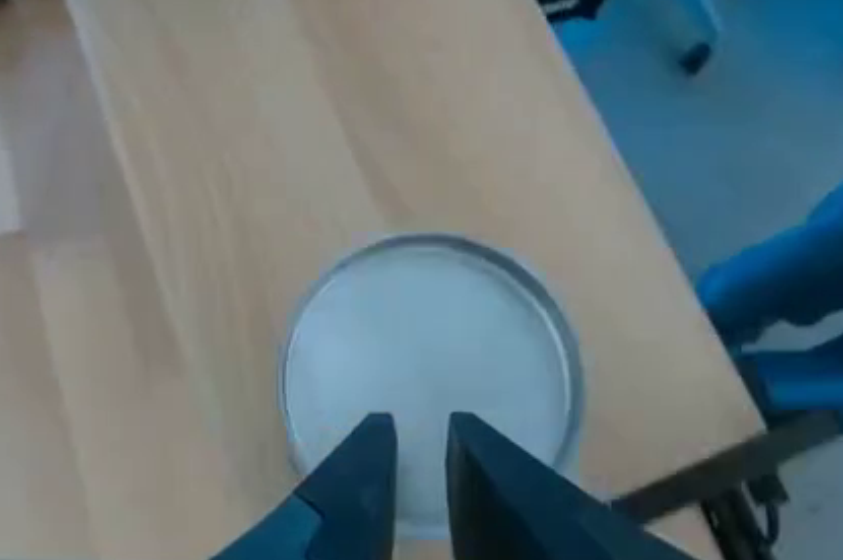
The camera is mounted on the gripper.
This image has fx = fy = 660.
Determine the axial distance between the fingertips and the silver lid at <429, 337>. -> about 0.044 metres
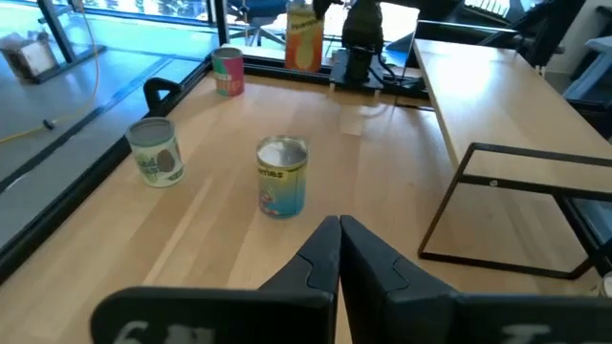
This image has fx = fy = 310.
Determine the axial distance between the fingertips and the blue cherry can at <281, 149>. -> about 0.293 metres
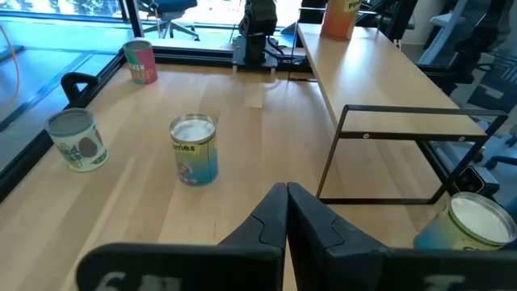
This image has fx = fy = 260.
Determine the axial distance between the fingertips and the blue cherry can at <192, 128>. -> about 0.275 metres
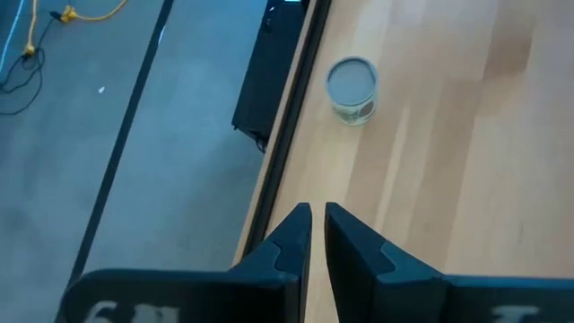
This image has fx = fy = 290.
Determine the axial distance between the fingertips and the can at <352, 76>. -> about 0.283 metres
